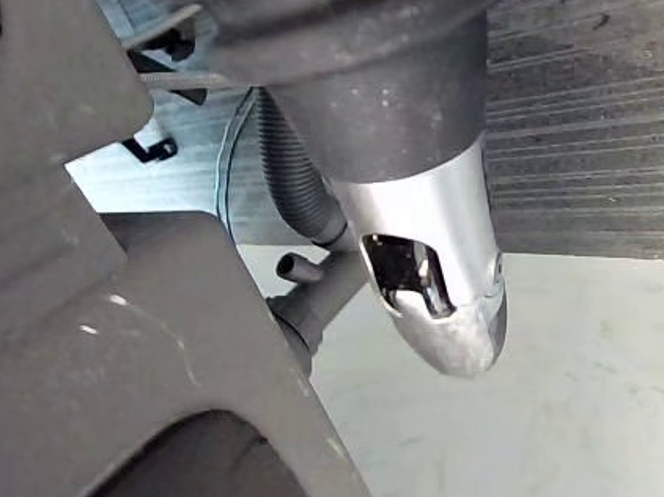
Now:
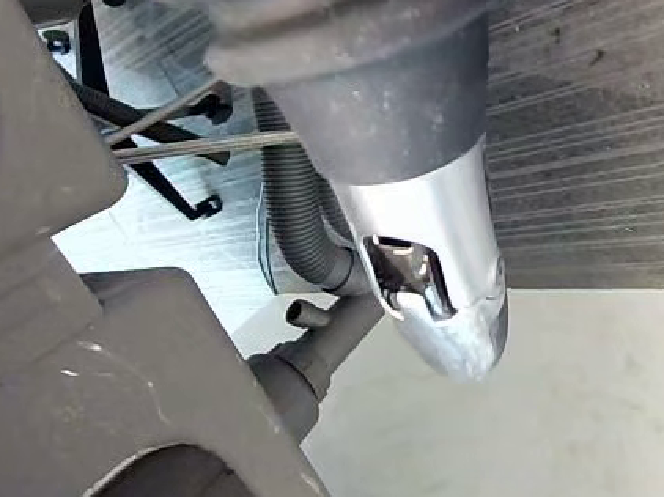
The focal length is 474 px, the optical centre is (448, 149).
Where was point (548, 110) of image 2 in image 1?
[545, 74]
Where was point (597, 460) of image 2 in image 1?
[571, 420]
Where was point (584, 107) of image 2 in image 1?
[582, 73]
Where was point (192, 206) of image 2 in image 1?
[145, 148]
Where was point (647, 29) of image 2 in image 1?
out of view
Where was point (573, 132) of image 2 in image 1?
[568, 98]
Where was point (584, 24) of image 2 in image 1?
out of view
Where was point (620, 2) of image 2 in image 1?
out of view
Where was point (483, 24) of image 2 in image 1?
on the gripper
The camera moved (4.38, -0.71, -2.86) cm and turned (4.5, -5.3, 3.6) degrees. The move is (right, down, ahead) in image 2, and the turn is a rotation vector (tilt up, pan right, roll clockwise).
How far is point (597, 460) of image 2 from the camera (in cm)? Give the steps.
Match in image 1: (571, 420)
Lens distortion: small
Without the rotation = (571, 420) rotated by (-4.5, 5.3, -3.6) degrees = (646, 471)
Shift in x = 646 - 597 = 49 px
Pixels from centre = 646 - 448 = 198 px
Depth = (focal length × move right - pixels from centre × move ahead) / shift = (474 × 4.38 - 198 × (-2.86)) / 49 = (2076.12 - (-566.28)) / 49 = 2642.4 / 49 = 53.9 cm
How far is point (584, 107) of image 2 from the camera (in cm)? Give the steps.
Match in image 1: (582, 73)
Lens distortion: small
Without the rotation = (582, 73) rotated by (-4.5, 5.3, -3.6) degrees = (625, 99)
Shift in x = 625 - 584 = 41 px
Pixels from centre = 625 - 448 = 177 px
Depth = (focal length × move right - pixels from centre × move ahead) / shift = (474 × 4.38 - 177 × (-2.86)) / 41 = (2076.12 - (-506.22)) / 41 = 2582.34 / 41 = 63.0 cm
